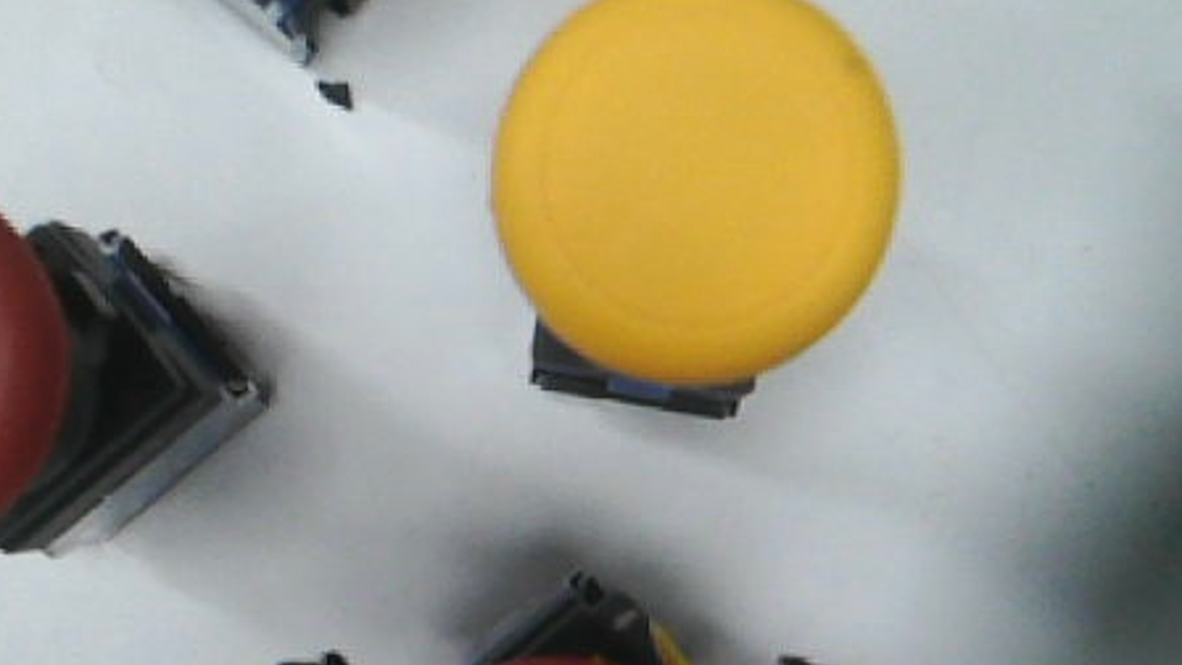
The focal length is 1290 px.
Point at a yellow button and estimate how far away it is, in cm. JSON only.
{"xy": [695, 167], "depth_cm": 12.0}
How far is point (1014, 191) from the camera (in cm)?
19.5
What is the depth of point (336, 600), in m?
0.196
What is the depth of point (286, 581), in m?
0.196
